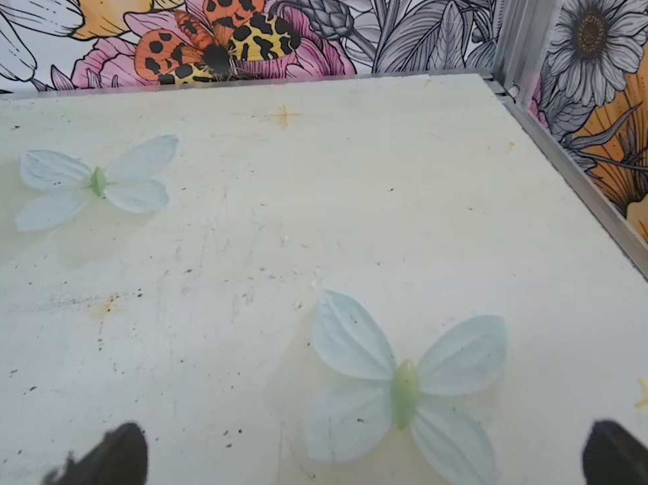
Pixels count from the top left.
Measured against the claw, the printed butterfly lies left.
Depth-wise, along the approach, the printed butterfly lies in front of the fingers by 14.7in.
